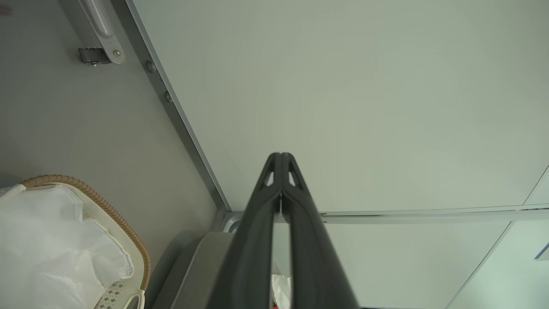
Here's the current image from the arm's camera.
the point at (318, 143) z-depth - 679 millimeters.
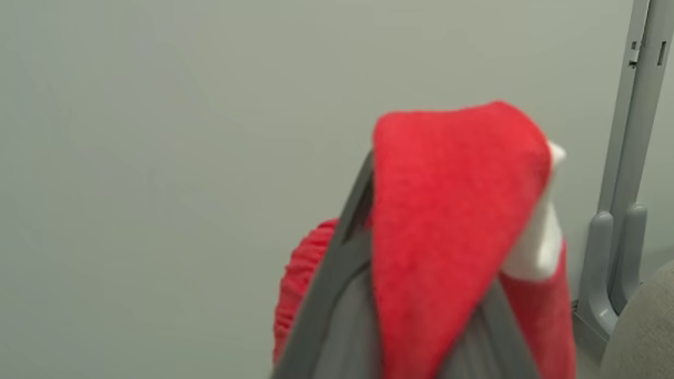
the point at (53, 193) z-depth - 547 millimeters.
